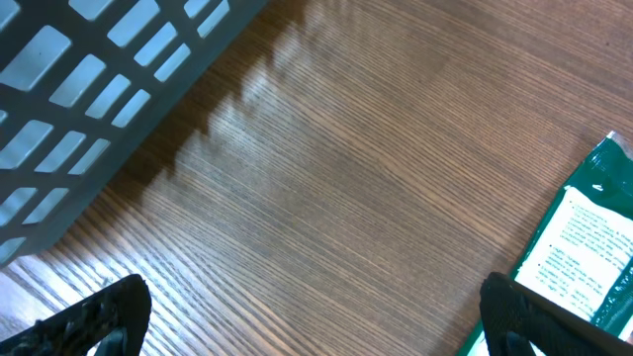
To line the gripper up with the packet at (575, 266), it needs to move 16.5 centimetres to the right.
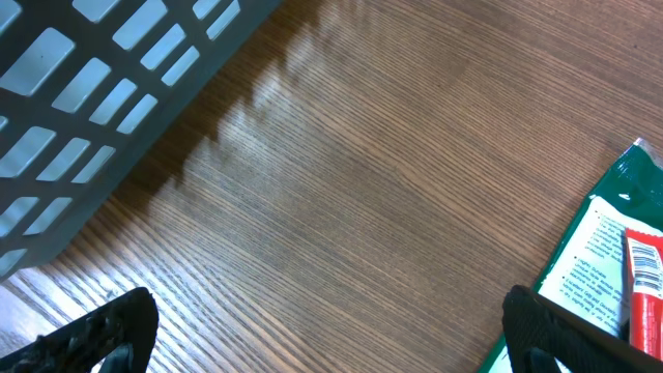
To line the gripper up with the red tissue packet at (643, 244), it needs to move 19.3 centimetres to the right.
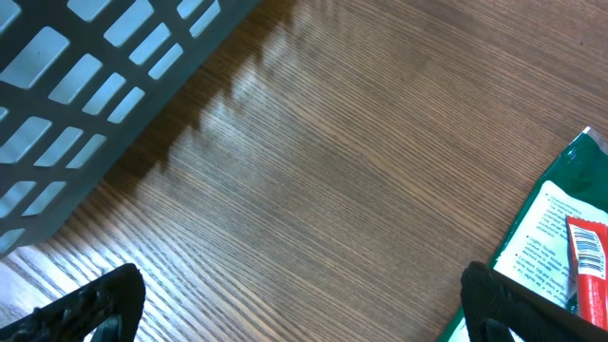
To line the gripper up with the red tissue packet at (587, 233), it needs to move 18.6 centimetres to the right.
